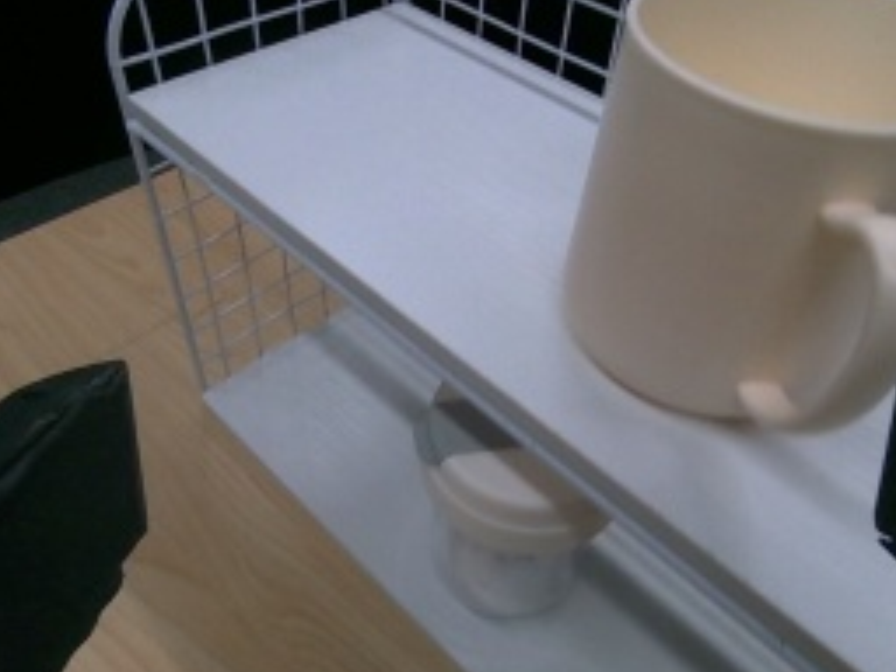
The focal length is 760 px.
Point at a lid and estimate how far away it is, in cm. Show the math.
Location: (505, 498)
Edge pixels: (450, 459), (570, 549)
Span in pixels = √((570 - 450)² + (549 - 459)²) = 150 px
Real span ≈ 5.6 cm
Distance from the camera = focal length · real span / span in pixels = 760 · 5.6 / 150 = 28.4 cm
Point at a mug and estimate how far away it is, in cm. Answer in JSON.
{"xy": [803, 92], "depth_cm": 21.2}
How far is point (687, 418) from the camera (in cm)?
21.0
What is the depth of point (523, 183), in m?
0.28
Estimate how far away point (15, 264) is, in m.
0.54
